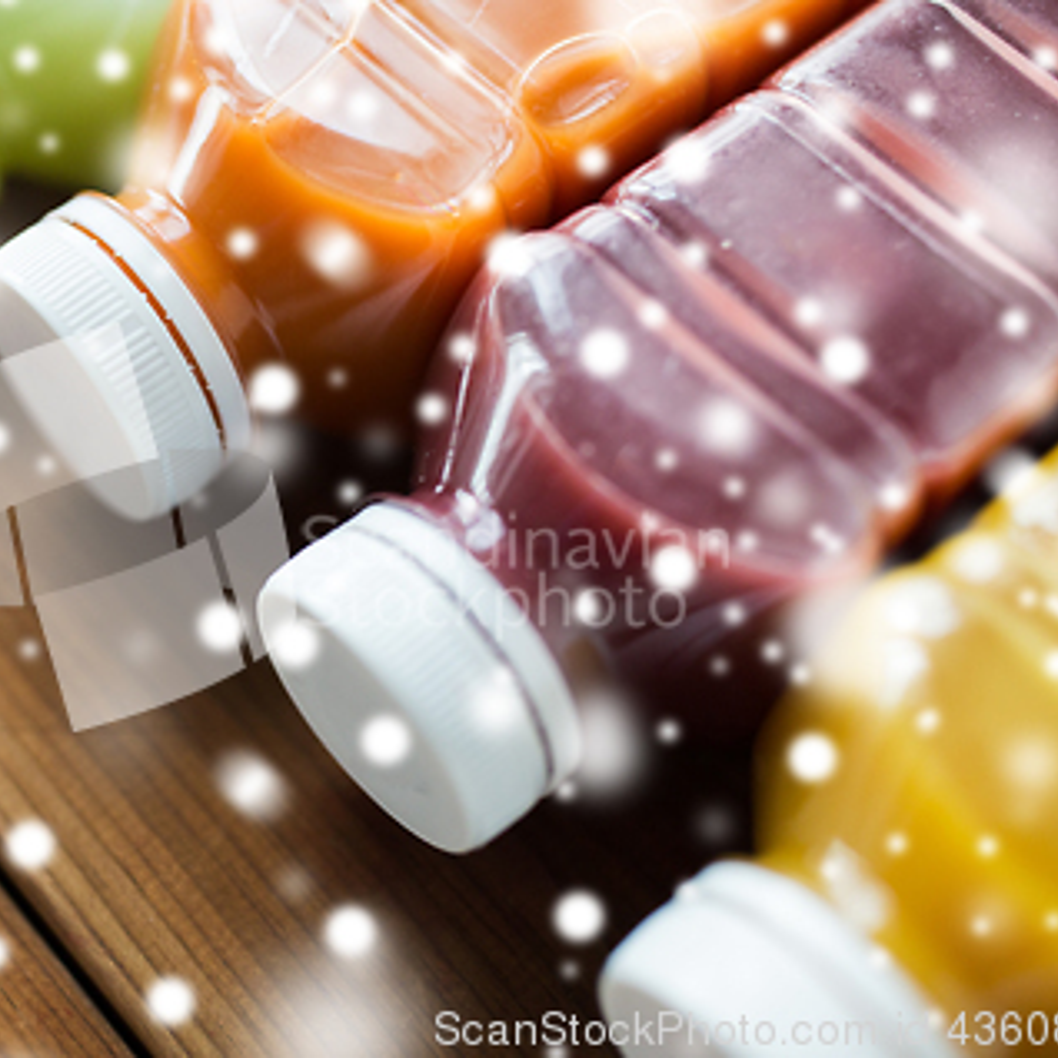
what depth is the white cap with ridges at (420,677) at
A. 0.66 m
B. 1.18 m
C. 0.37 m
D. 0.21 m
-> D. 0.21 m
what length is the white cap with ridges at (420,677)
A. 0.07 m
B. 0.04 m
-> B. 0.04 m
